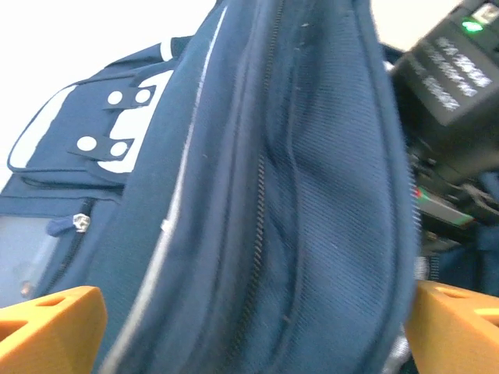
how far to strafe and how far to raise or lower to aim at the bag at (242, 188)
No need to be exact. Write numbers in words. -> left by zero centimetres, then up by three centimetres
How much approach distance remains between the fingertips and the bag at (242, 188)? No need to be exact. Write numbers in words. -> two centimetres
